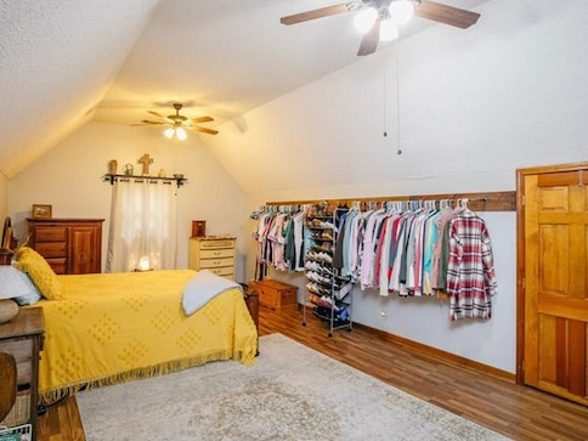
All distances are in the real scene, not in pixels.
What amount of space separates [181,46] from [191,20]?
1.54 ft

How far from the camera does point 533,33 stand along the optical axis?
245 centimetres

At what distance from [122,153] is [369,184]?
4.01 m

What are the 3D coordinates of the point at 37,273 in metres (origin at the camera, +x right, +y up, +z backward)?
(-2.00, -0.41, -2.76)

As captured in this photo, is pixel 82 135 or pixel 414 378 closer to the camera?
pixel 414 378

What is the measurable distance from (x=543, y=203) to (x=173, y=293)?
3.35m

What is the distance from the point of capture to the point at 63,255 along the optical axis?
4678 millimetres

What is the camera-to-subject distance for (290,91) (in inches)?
163

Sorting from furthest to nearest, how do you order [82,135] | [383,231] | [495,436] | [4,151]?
[82,135], [383,231], [4,151], [495,436]

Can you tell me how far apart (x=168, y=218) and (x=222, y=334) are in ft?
10.6

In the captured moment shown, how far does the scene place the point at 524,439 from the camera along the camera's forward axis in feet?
8.17

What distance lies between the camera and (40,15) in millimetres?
1325

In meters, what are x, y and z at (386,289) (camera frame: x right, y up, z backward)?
(0.98, -0.73, -3.90)

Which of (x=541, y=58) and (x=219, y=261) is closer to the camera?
(x=541, y=58)

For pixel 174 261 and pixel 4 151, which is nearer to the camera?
pixel 4 151

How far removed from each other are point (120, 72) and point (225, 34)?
1.37 meters

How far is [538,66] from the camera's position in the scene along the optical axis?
2.58 m

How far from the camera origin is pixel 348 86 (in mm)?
3652

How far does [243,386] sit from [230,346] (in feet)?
1.82

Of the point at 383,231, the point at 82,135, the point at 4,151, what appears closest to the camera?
the point at 4,151

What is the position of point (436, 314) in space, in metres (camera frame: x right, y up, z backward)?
(1.51, -0.99, -3.92)

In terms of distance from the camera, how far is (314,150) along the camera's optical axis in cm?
481

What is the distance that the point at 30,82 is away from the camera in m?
1.94
